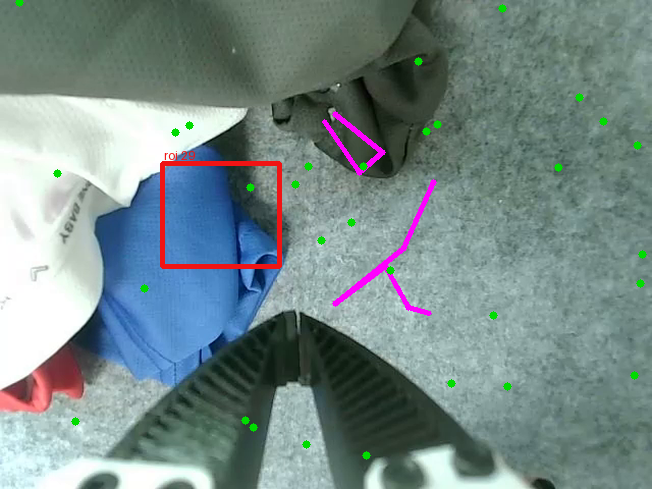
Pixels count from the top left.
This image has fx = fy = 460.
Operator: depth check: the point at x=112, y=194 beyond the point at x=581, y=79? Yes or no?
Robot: no
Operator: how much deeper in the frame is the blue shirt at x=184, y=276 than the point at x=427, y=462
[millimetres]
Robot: roughly 86 millimetres
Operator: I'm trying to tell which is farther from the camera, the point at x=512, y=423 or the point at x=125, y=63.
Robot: the point at x=512, y=423
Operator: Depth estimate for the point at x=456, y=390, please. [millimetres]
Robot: roughly 201 millimetres
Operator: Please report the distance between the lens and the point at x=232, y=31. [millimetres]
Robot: roughly 112 millimetres
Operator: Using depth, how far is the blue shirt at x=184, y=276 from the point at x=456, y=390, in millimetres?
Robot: roughly 125 millimetres
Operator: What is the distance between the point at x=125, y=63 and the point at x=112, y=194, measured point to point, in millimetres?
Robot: roughly 50 millimetres
